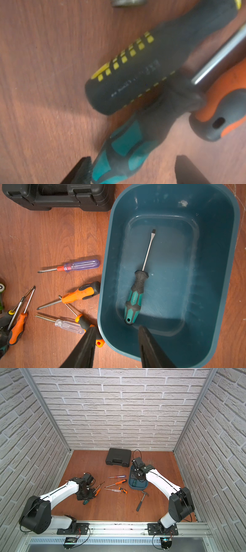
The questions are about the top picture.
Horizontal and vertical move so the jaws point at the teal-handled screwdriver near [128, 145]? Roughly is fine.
5 mm left and 8 mm up.
